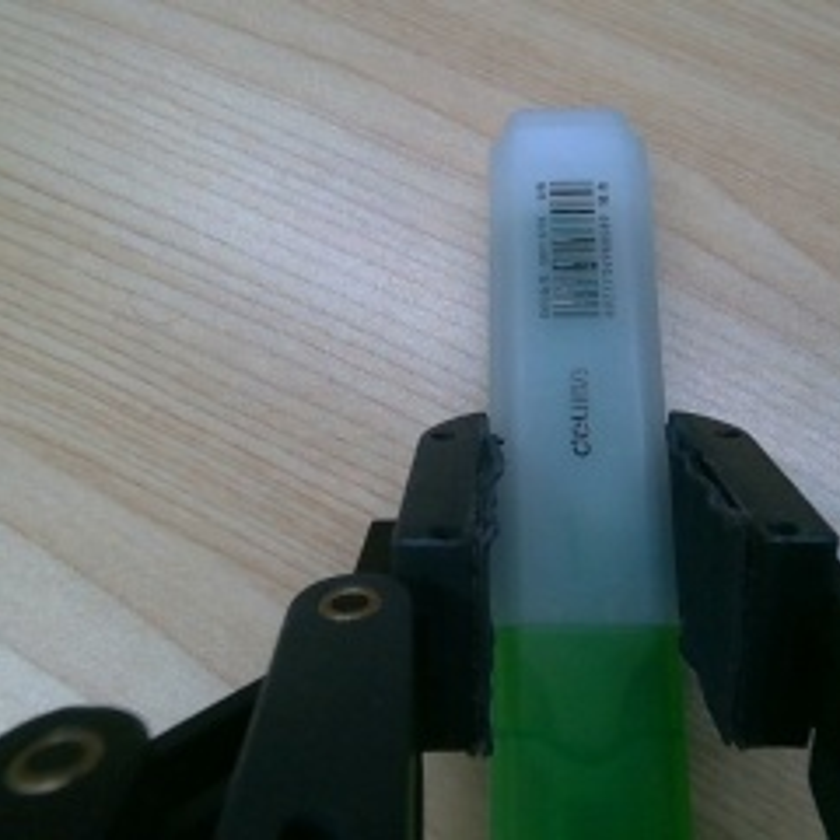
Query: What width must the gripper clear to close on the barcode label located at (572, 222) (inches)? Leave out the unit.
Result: 0.4
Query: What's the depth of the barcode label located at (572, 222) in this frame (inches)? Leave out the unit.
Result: 4.5
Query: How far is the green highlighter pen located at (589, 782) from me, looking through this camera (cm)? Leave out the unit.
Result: 7.3
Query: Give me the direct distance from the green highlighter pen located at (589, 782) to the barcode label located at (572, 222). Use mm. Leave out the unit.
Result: 76
